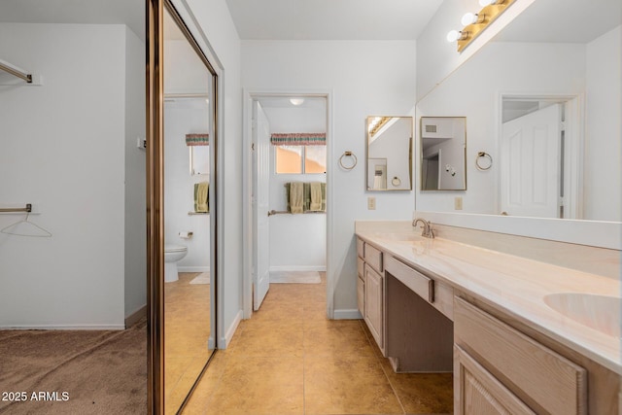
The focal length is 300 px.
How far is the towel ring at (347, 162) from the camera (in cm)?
258.6
